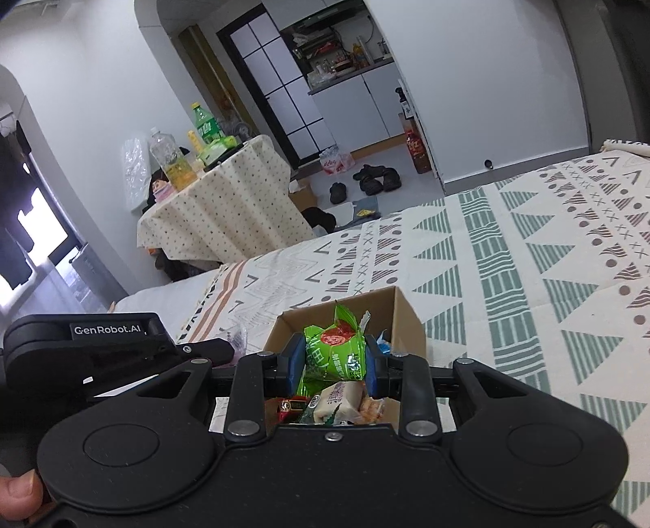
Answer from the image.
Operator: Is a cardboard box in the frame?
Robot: Yes.
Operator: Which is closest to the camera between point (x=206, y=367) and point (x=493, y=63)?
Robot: Point (x=206, y=367).
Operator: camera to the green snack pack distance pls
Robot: Roughly 12.3 centimetres.
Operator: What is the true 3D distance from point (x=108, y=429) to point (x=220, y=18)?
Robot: Roughly 371.8 centimetres.
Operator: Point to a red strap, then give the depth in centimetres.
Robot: This image doesn't seem to have a red strap in it.
